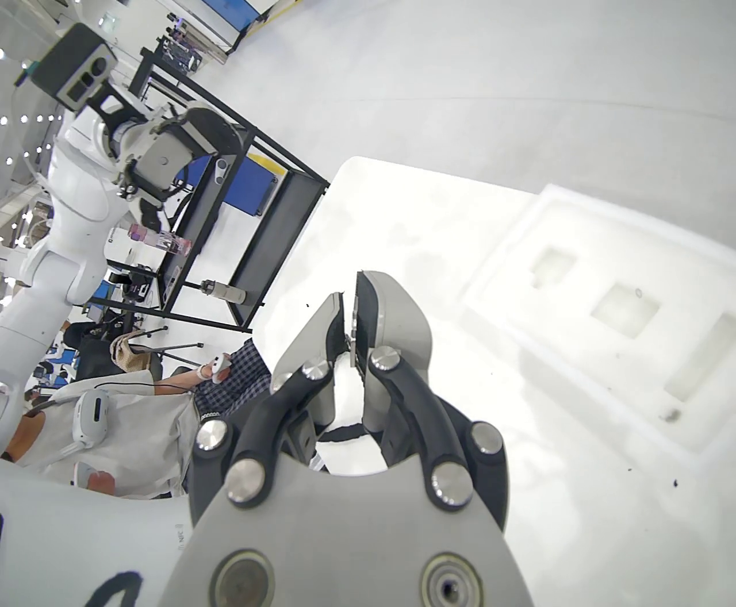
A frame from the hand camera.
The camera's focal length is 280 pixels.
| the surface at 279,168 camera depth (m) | 2.21 |
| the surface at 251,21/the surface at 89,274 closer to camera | surface at 89,274 |
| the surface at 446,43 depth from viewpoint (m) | 1.52 |
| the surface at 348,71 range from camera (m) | 2.10 |
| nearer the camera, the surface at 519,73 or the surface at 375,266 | surface at 375,266 |
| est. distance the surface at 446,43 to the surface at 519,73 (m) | 0.61 |
